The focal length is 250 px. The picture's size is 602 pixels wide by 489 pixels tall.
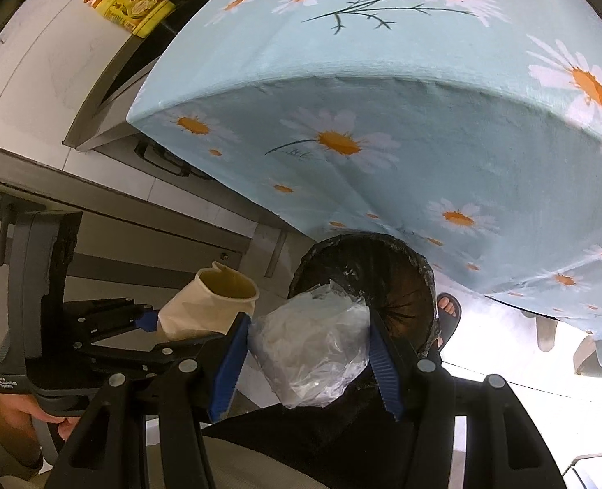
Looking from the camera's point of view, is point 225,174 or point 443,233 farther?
point 225,174

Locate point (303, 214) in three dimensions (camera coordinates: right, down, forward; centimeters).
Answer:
(0.4, -4.2, 36.2)

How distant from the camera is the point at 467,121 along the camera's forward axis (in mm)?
63

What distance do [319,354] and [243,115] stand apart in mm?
124

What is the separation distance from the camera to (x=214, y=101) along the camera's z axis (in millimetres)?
113

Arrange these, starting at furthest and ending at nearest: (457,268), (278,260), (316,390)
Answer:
(278,260) > (457,268) > (316,390)

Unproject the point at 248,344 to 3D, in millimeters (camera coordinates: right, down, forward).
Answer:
(-24, 45, 106)

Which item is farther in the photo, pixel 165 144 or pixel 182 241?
pixel 182 241

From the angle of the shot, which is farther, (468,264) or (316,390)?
(468,264)

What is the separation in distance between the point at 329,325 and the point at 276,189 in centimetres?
21.1

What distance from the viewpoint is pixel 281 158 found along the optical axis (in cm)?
17.7

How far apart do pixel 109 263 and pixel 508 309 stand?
1332 mm

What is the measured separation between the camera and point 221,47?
110 mm

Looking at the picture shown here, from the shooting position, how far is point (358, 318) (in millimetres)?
104

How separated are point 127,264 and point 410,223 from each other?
2.616 feet

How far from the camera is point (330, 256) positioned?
0.43 metres

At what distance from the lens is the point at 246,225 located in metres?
1.10

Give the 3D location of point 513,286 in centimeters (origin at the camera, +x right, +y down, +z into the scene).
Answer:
(26.6, 4.9, 22.9)

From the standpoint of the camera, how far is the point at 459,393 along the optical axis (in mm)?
60

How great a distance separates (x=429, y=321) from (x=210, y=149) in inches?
14.22

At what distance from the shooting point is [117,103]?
22.9cm

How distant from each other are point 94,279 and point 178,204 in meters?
0.38

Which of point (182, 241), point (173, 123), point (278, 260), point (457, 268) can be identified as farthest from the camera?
point (278, 260)
